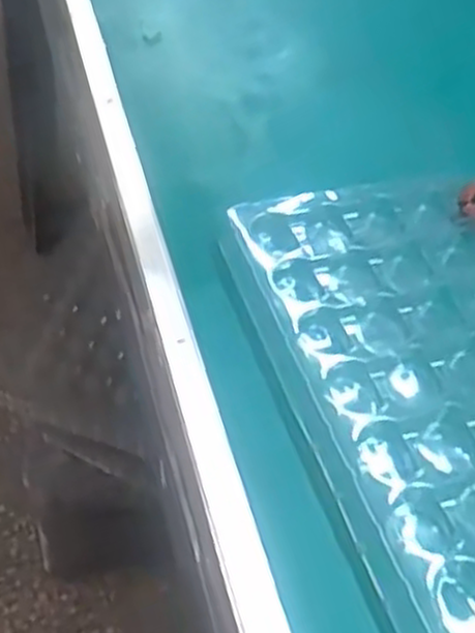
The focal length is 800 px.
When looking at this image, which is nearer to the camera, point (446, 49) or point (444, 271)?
point (444, 271)

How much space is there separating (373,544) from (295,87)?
0.330 metres

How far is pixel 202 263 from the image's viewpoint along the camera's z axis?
447mm

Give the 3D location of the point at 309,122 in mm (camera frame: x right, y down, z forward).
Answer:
(48, -131, 536)

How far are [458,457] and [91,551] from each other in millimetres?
668

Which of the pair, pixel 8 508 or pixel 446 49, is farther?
pixel 8 508

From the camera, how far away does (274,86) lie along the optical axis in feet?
1.839

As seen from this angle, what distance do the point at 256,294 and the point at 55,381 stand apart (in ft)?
1.490

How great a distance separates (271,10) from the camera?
2.075ft

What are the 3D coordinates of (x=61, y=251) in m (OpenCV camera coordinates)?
(-0.301, -0.111, 1.342)

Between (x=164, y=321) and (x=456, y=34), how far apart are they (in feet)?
1.272

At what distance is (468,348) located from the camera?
0.429 meters

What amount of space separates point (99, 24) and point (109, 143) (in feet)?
0.469

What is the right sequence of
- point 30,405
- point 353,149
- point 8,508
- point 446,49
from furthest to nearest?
point 8,508 > point 30,405 > point 446,49 > point 353,149

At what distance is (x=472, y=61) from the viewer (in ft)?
2.035

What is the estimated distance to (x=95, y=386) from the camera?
0.826m

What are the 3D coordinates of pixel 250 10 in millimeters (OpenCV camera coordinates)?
(10, -244, 628)

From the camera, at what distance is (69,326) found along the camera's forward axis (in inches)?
33.66

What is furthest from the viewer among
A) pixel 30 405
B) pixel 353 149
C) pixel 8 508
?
pixel 8 508

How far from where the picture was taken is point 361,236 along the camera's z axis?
0.463 metres

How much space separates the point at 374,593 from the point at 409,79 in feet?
1.248

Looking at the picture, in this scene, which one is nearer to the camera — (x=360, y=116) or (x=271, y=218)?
(x=271, y=218)

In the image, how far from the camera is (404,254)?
1.518 feet
